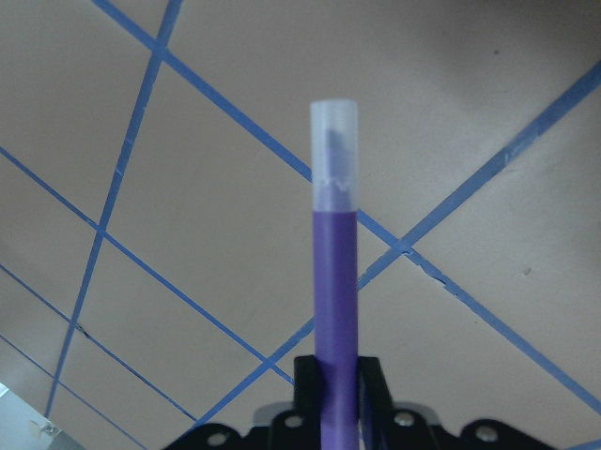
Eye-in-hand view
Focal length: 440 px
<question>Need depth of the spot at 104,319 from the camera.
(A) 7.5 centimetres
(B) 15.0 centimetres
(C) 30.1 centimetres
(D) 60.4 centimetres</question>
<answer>D</answer>
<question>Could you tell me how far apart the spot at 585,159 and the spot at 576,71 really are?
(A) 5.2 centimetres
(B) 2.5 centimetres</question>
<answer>A</answer>
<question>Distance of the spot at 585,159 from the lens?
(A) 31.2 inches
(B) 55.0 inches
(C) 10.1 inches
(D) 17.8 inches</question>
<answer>C</answer>
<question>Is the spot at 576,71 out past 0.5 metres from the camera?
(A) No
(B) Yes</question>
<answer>A</answer>
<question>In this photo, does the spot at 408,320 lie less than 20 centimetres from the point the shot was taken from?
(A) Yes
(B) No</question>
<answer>B</answer>
